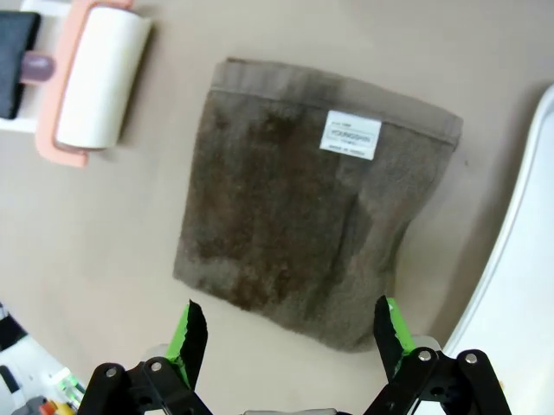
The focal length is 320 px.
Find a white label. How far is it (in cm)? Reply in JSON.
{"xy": [350, 135], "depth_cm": 17.4}
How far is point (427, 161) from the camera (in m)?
0.165
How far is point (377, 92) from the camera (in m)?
0.169
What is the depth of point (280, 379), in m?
0.232
